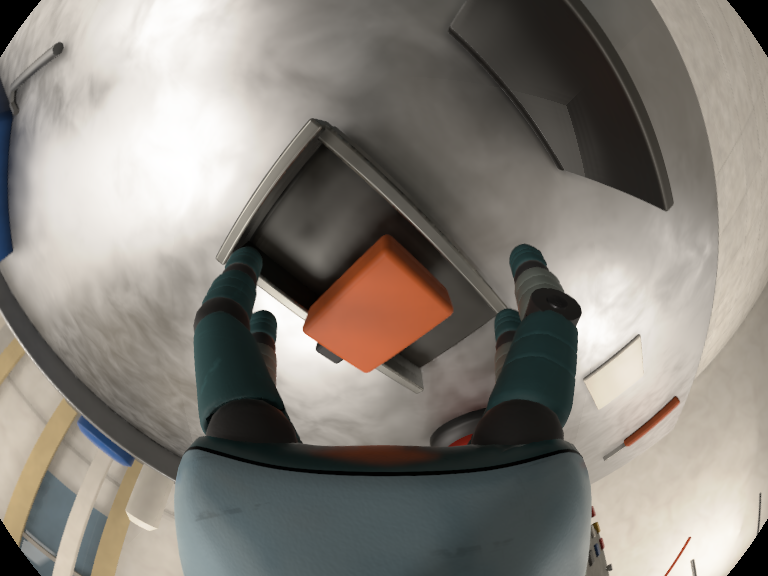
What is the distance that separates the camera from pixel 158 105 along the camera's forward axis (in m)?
0.12

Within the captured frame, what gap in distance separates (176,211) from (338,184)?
0.463 feet

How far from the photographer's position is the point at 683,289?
0.652 feet

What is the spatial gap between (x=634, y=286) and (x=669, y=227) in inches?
3.05

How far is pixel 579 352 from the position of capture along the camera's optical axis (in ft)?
0.80

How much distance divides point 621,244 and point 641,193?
138mm

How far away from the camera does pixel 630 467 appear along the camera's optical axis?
7.383 feet

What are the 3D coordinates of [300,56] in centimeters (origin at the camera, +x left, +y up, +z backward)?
(5.1, 14.1, -11.6)

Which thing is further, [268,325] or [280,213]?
[280,213]

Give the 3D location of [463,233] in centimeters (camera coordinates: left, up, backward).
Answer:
(-5.5, 3.8, -17.9)

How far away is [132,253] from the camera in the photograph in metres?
0.18

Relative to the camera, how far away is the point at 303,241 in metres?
0.17

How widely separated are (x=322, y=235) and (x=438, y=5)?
0.17 meters

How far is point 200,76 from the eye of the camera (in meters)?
0.11

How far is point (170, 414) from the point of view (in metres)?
0.35

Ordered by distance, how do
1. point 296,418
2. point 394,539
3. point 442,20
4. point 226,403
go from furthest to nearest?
point 296,418, point 442,20, point 226,403, point 394,539

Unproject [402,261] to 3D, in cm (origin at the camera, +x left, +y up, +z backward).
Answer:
(-0.9, 1.3, -13.1)

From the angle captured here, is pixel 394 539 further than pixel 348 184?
No

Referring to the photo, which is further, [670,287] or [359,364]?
[670,287]

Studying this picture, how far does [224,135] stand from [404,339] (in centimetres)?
18.0

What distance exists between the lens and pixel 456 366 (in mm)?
249

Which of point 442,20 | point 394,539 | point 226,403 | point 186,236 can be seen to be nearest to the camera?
point 394,539

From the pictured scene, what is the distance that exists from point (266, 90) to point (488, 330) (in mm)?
252
